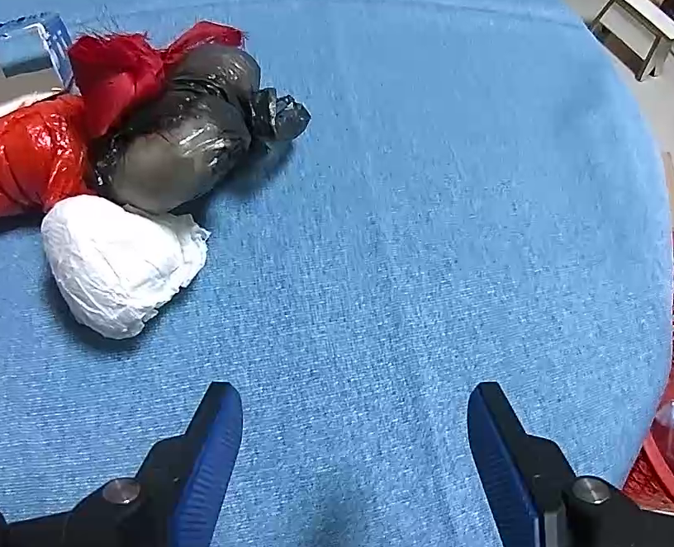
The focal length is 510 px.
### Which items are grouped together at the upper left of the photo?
Red, black and white bundles, and a blue box

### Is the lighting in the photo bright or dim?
Bright

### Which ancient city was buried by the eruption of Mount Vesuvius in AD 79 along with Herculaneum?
Pompeii was buried along with Herculaneum.

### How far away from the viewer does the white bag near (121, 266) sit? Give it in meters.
The depth is 0.175 metres.

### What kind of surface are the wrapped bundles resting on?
They are resting on a table covered with a blue cloth.

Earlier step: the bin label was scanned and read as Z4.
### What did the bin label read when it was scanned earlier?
The bin label read Z4.

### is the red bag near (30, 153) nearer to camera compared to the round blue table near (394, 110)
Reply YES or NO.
YES

